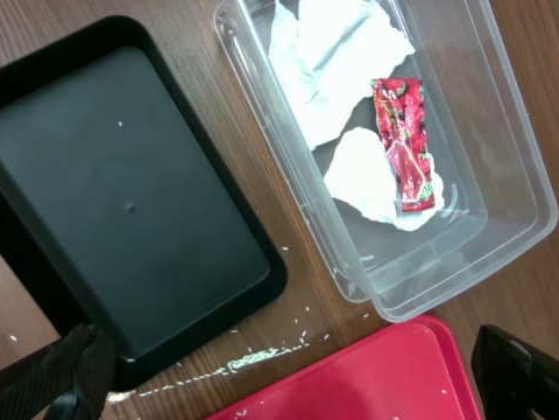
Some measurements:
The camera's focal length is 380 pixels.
Please tell me the depth of the red-and-white wrapper at <403, 147> as seen from the camera. Answer: 0.369 m
What's the length of the vector from the red-and-white wrapper at <403, 147> to point <264, 358>? Answer: 0.253 m
What's the range from the camera to point <431, 323>? Answer: 0.410 m
Point <410, 228> and point <536, 291>: which one is nearer to the camera? Answer: point <410, 228>
How far away from the viewer does point <326, 250> sit? Answer: 0.387 m
the depth at point <366, 146>? Answer: 0.367 m
How far does the camera sit from point <264, 358>? Answer: 0.383 m
Under 0.2 m from the camera, point <191, 319>? Answer: no
